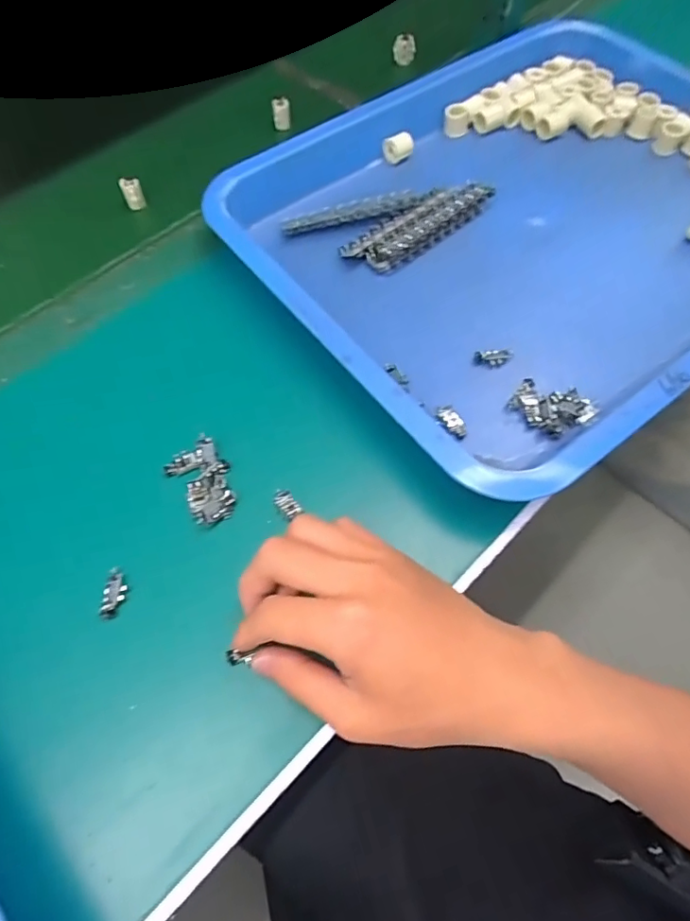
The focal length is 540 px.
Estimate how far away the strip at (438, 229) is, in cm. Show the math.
Opposite edges: (370, 267), (494, 188)
Actual size: about 11.3 cm
Apparent size = sqrt((494 - 370)^2 + (267 - 188)^2) = 147 px
Depth = focal length * actual size / apparent size = 540 * 11.3 / 147 = 41.5 cm
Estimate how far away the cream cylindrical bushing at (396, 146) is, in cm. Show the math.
Opposite edges: (383, 155), (414, 142)
Actual size: about 2.9 cm
Apparent size = sqrt((414 - 383)^2 + (155 - 142)^2) = 34 px
Depth = focal length * actual size / apparent size = 540 * 2.9 / 34 = 46.1 cm
